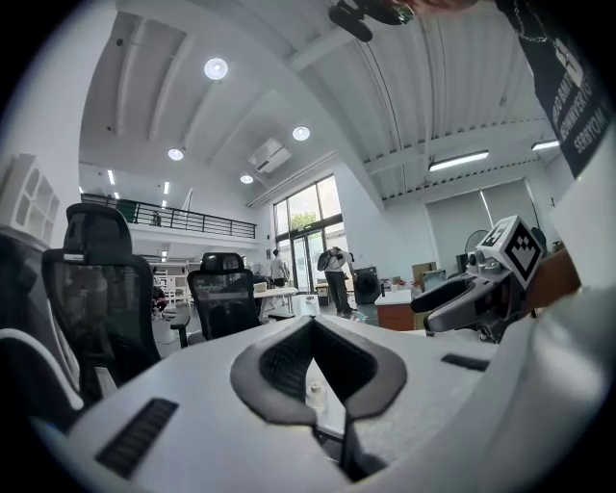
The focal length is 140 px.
(1) Say the depth of point (396,137). Round it. Spell it out.
Solution: one hundred sixty-four centimetres
(2) Depth comparison between point (204,301) and point (265,245): which is farther?
Solution: point (265,245)
(3) Please give distance of point (265,245) from point (372,166). Round it. Spell it out.
Solution: five hundred forty-one centimetres
(4) From where this photo was taken, how far away is point (260,230)? Round it. Spell it out.
Solution: six hundred seventy centimetres
(5) How far do you reckon point (260,230) is from point (204,301)? Round it. Spell it out.
Solution: six hundred fifteen centimetres
(6) how far apart point (218,270) and point (396,137)
Round it. Spell it out.
Solution: two hundred seventy-two centimetres
(7) When you look at this photo, can you tell me which of the two, point (310,288) or point (372,166), is positioned farther away from the camera that took it?
Solution: point (310,288)
(8) I want to know how far point (218,270) is from the camera. Round it. Spell it out.
Solution: one hundred one centimetres
